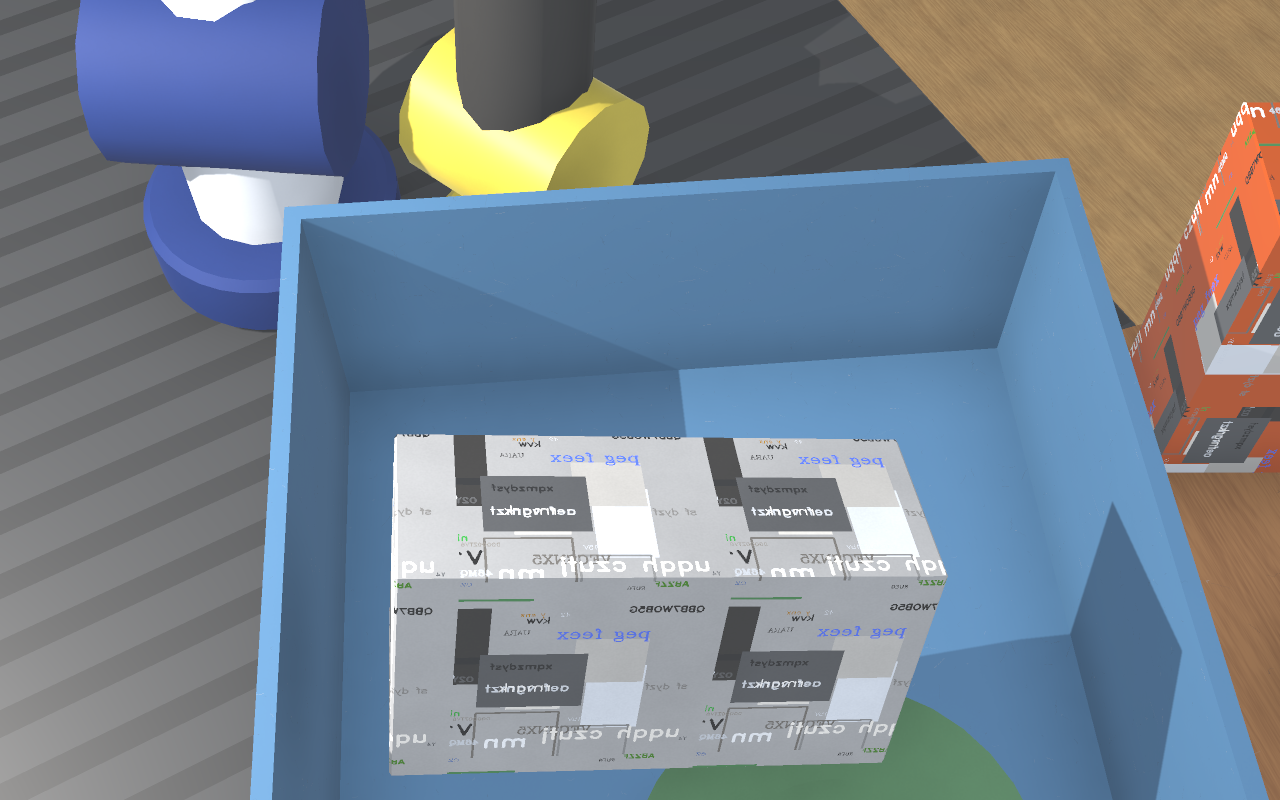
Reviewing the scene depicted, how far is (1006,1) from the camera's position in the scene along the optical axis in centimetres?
205.0

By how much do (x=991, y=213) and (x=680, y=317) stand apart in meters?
0.134

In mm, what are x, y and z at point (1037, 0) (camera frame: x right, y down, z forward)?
(526, -529, 2051)

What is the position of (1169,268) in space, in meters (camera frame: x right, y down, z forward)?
(0.217, -0.054, 0.636)

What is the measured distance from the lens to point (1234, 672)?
608 mm

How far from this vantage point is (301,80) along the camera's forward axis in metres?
0.595

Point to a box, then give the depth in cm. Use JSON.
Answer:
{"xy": [652, 602], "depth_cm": 46.2}

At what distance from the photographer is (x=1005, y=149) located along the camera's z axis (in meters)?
1.905

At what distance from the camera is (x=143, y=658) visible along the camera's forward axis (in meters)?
0.612

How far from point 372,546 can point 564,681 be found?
18.1cm

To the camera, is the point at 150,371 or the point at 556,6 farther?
the point at 150,371

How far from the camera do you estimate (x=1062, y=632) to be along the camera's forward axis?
61.5cm

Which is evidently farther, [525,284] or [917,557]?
[525,284]

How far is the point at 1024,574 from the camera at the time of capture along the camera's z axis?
62.9 centimetres

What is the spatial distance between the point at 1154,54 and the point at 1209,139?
0.153 metres

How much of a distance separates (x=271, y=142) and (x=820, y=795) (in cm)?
32.5

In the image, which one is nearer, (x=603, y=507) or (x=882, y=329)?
(x=603, y=507)

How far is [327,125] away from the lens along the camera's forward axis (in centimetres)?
61.4
